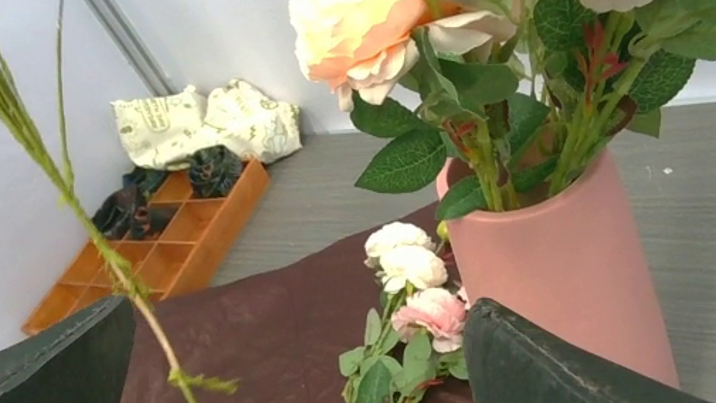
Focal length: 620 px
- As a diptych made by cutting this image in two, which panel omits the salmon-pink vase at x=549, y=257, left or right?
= left
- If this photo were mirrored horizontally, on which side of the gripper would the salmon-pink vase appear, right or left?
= left
